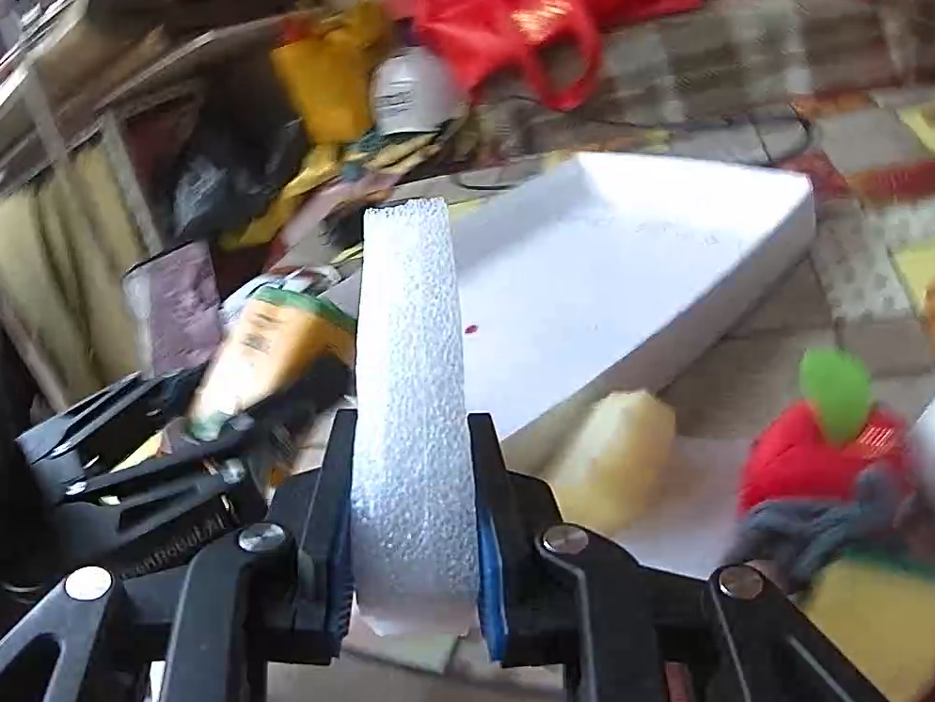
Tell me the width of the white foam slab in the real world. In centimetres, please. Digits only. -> 2.1
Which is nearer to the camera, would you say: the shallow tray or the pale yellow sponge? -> pale yellow sponge
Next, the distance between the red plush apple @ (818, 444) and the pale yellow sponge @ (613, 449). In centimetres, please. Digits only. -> 7.3
